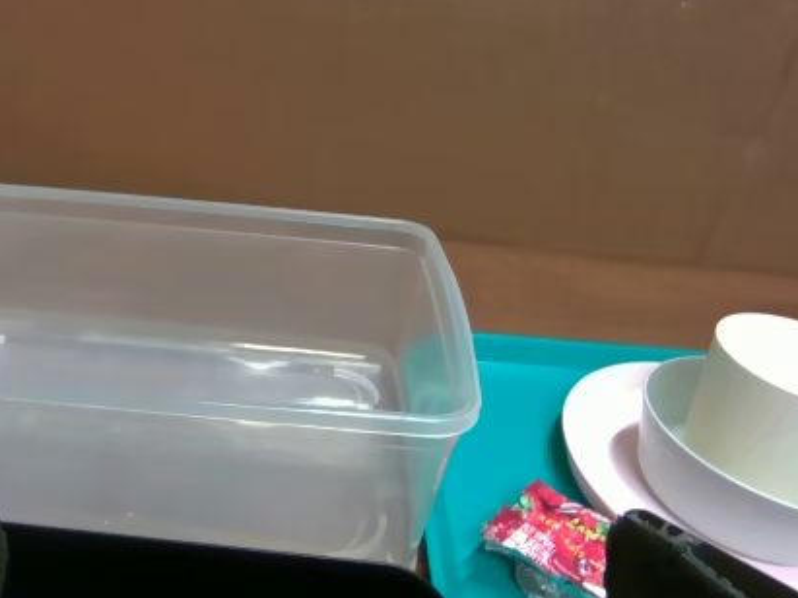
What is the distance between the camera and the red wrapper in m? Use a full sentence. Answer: Looking through the camera, the red wrapper is about 0.291 meters away.
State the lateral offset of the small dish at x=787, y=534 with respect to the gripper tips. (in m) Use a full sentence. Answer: To be in line with the small dish at x=787, y=534, the fingertips should slide 0.212 meters to the right.
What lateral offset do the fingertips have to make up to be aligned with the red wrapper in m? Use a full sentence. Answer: Measured left/right from the fingertips, the red wrapper sits 0.111 meters to the right.
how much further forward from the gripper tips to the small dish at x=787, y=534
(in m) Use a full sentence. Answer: Counting only the direction the gripper points, the small dish at x=787, y=534 is ahead of the jaw tips by 0.134 meters.
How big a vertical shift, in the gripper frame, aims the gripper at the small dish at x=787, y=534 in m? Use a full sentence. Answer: In the tool frame, the up-or-down offset from the tool line to the small dish at x=787, y=534 is 0.137 meters down.
